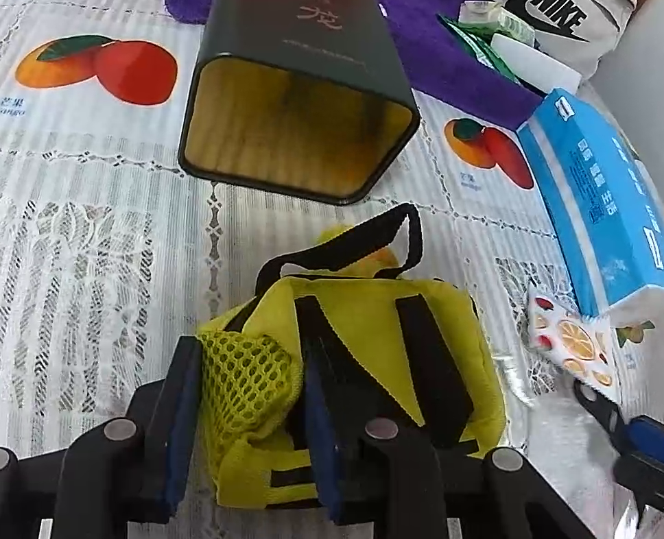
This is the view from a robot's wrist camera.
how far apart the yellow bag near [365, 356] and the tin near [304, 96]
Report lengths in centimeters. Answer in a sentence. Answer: My estimate is 8.8 centimetres.
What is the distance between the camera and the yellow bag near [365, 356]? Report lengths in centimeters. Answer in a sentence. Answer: It's roughly 13.8 centimetres from the lens.
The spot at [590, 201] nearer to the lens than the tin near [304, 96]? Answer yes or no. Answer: no
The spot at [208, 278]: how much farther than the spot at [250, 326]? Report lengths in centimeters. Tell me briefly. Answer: Something like 2.7 centimetres.
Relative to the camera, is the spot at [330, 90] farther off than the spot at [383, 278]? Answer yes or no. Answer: no
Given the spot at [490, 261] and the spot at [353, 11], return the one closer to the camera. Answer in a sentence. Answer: Pretty sure it's the spot at [353, 11].
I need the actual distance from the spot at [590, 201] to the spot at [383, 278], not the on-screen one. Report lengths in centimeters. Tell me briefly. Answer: About 17.3 centimetres, straight-line.
